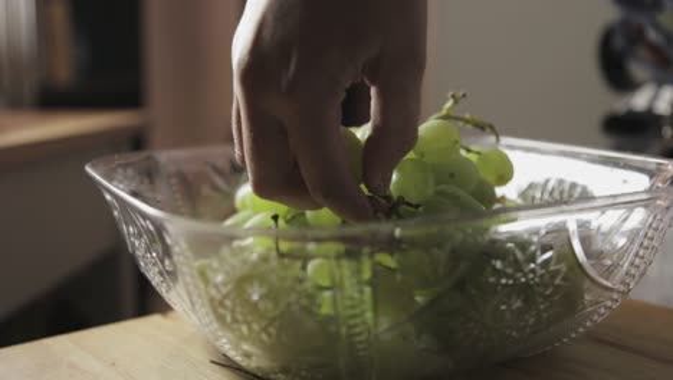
Quick question, how long is the green grape located at column 449, row 202?
2.3 cm
